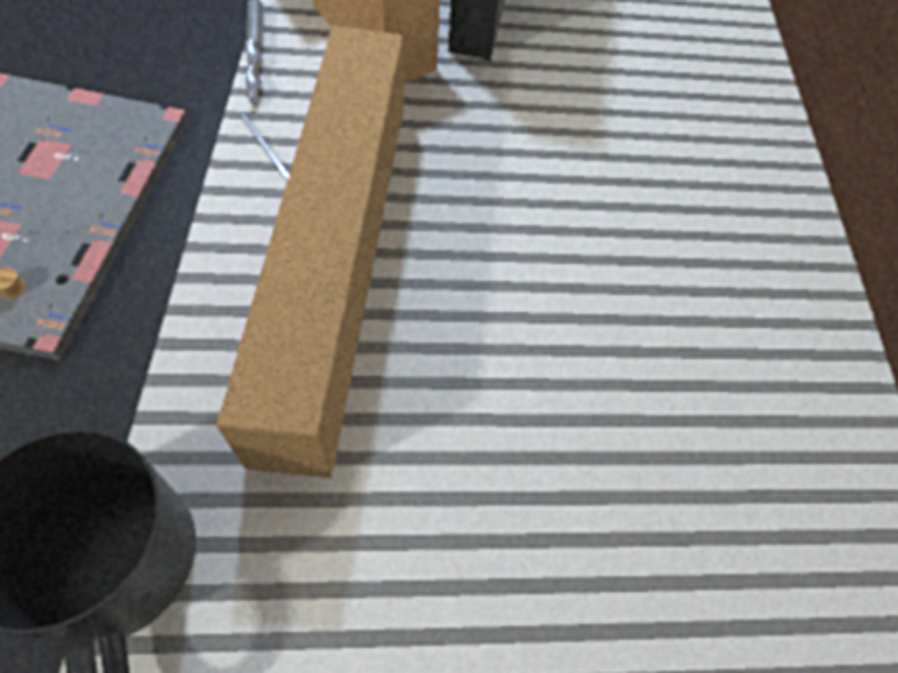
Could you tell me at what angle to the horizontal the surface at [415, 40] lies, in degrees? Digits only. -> 90
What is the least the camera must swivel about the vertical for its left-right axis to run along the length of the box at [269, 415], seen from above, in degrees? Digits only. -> 84
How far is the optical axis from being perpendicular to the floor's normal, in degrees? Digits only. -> 63
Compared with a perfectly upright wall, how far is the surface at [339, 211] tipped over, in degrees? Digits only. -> 90
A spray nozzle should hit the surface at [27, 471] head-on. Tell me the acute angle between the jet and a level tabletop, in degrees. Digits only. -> 1
